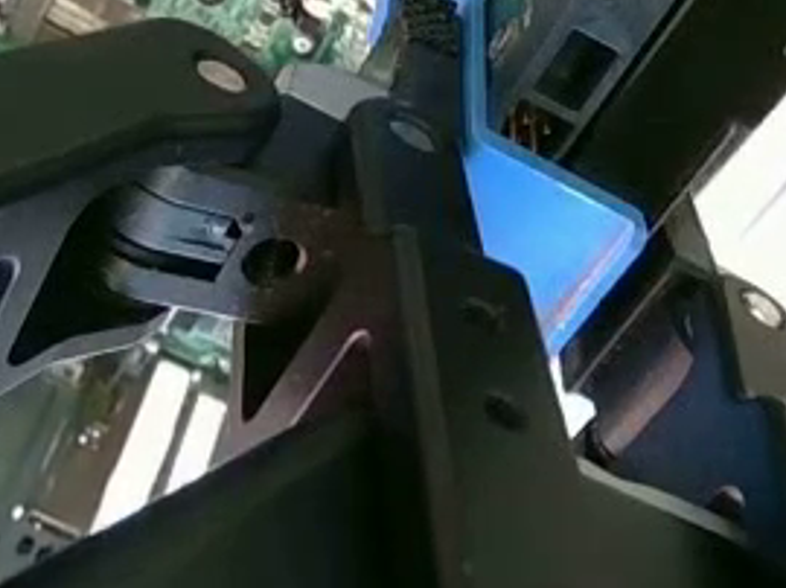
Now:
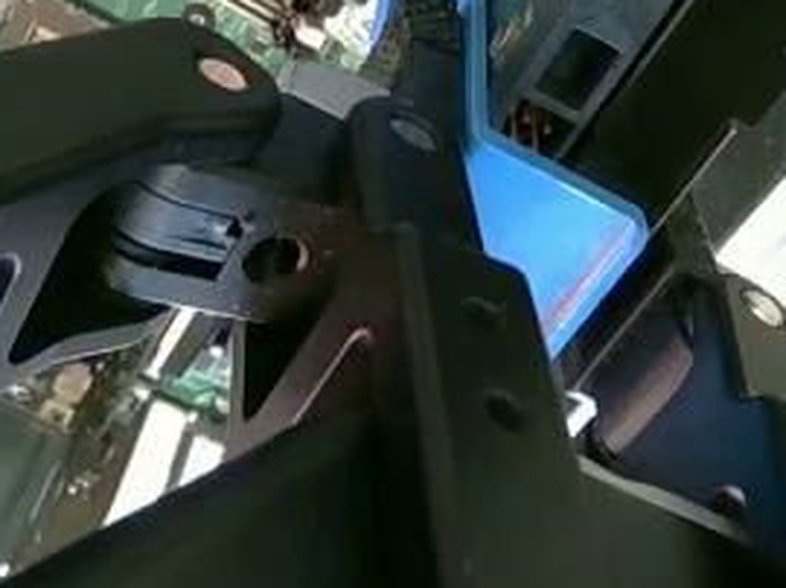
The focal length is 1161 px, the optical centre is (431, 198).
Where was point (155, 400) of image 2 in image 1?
[162, 357]
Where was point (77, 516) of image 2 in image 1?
[87, 467]
